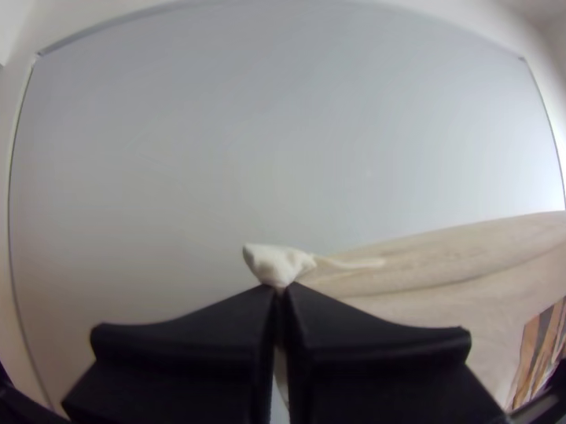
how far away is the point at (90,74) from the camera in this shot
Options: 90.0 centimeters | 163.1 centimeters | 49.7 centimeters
49.7 centimeters
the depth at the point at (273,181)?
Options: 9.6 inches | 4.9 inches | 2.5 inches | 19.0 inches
19.0 inches
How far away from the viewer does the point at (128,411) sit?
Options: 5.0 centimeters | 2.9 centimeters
2.9 centimeters
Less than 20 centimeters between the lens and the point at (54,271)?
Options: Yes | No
No
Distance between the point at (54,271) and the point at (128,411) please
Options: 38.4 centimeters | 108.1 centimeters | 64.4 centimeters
64.4 centimeters
